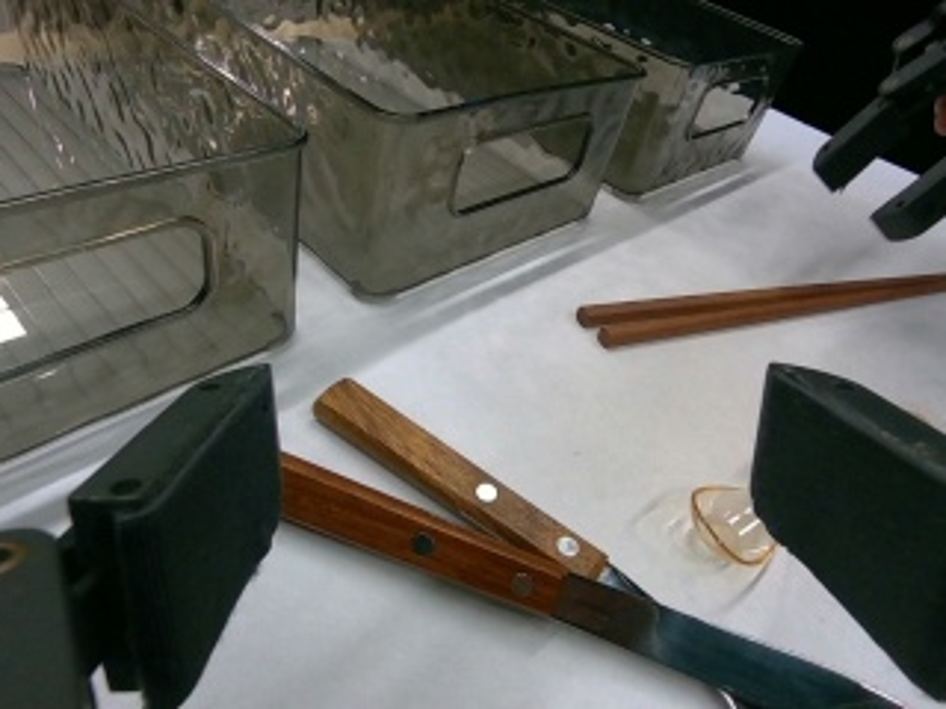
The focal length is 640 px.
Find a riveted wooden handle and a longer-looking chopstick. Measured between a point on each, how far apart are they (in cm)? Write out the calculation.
Riveted wooden handle: pixel (350, 409), depth ≈ 19.7 cm
Longer-looking chopstick: pixel (631, 332), depth ≈ 26.3 cm
Offset across the image ≈ 10.6 cm
Depth offset = 26.3 - 19.7 = 6.6 cm
Distance = sqrt(offset across the image^2 + depth offset^2) = sqrt(10.6^2 + 6.6^2) = 12.5 cm
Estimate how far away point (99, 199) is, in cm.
14.4
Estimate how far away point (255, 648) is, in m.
0.150
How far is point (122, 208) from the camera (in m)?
0.150
